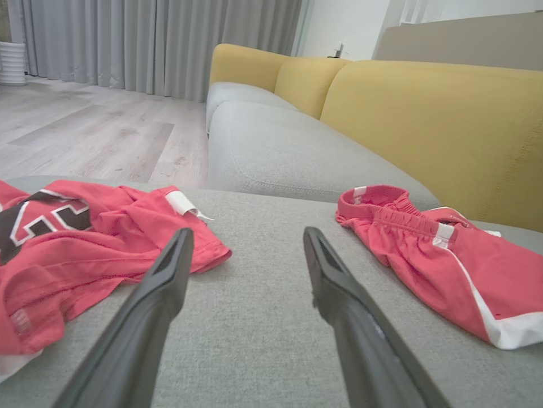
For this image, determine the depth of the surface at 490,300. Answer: about 26.0 cm
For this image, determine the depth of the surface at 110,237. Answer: about 20.5 cm
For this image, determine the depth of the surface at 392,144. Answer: about 102.1 cm
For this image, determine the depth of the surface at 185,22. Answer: about 304.7 cm
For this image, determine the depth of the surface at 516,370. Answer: about 21.1 cm
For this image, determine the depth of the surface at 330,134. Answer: about 107.9 cm
